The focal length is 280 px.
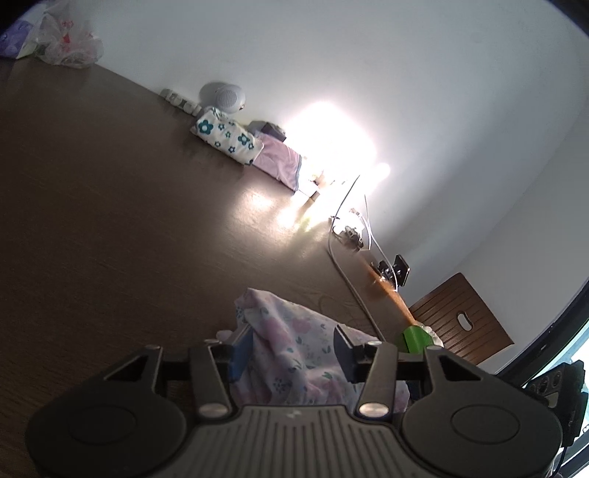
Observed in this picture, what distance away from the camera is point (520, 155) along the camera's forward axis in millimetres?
971

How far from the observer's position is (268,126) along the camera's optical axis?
2.353 feet

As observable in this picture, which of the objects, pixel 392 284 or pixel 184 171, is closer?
pixel 184 171

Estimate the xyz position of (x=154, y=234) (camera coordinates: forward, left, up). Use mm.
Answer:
(221, 126, 28)

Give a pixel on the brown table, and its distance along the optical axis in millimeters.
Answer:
[110,221], 192 millimeters

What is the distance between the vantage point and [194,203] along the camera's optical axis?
310mm

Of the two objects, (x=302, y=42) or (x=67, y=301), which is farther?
(x=302, y=42)

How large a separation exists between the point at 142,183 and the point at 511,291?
1.490m

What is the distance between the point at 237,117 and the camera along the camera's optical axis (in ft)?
2.351

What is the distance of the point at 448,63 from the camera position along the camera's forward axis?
0.672 m

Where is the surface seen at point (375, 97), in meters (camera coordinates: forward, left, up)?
(0.743, -0.249, 0.540)

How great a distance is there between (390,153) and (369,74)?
297 mm

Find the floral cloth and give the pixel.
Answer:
(291, 349)

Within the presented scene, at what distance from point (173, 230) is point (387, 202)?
36.61 inches

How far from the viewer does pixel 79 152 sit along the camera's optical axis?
212mm

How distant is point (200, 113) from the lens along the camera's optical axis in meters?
0.640

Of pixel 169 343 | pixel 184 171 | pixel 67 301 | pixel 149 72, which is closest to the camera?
pixel 67 301

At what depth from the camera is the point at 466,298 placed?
3.208 feet

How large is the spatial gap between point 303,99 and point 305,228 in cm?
45.8
